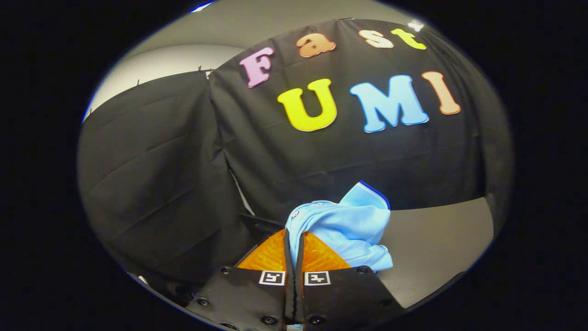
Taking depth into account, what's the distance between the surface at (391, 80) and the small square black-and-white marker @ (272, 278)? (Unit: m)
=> 0.891 m.
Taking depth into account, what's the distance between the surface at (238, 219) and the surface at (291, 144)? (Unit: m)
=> 0.674 m.
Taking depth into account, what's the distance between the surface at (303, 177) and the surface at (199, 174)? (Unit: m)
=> 0.666 m.
